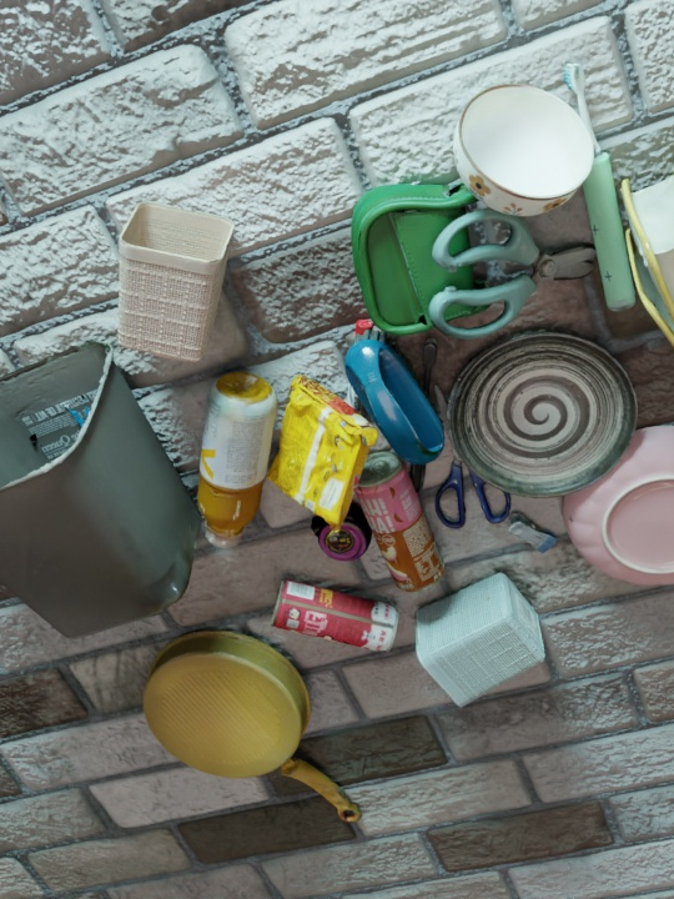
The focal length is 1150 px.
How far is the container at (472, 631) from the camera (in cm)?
122.7
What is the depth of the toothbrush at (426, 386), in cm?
112.6
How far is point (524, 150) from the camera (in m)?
0.908
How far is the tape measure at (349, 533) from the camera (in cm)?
119.5
